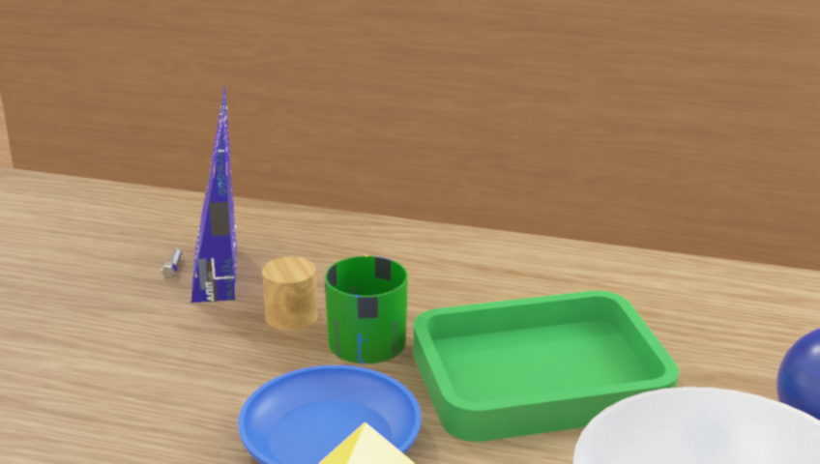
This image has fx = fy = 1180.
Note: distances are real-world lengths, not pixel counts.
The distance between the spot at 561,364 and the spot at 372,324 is 0.115 metres.
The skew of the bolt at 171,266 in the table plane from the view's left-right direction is 86°.
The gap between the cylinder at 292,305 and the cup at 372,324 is 0.016 metres.
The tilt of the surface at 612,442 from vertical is 24°.
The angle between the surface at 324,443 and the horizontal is 0°.
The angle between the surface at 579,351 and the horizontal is 0°.
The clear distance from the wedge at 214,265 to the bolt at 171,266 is 0.009 metres.
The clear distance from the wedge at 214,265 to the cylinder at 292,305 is 0.026 metres.
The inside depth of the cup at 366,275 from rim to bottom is 0.045 metres.
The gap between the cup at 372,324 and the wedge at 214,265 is 0.076 metres.
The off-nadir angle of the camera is 62°.
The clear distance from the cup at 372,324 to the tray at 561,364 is 0.005 metres.
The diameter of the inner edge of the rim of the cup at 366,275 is 0.048 metres.
